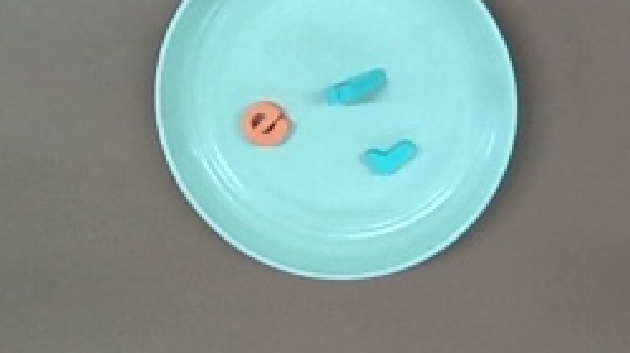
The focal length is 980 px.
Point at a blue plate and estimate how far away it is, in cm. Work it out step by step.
Pixel: (374, 180)
Edge pixels: (157, 102), (515, 102)
Span in the image = 515 - 157 = 358 px
Real span: about 19.6 cm
Depth = focal length * real span / span in the image = 980 * 19.6 / 358 = 53.7 cm
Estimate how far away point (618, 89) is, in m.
0.543
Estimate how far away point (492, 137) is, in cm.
53.8
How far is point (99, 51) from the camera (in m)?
0.557
